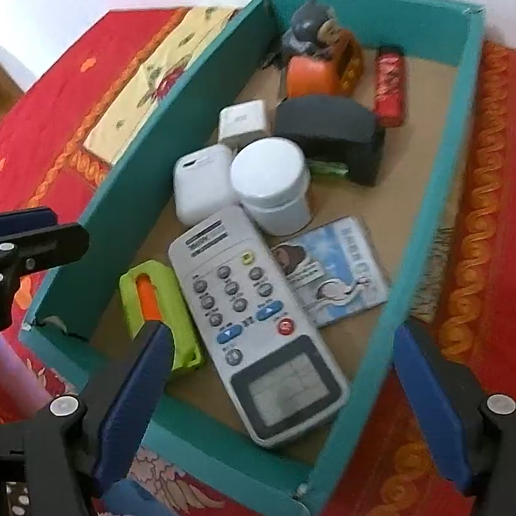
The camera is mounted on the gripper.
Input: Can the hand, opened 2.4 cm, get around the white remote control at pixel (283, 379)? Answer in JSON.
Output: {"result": false}
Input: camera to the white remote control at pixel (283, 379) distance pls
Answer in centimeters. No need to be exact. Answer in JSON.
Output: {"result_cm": 20}
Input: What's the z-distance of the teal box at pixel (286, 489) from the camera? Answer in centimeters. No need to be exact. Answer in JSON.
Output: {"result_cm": 13}
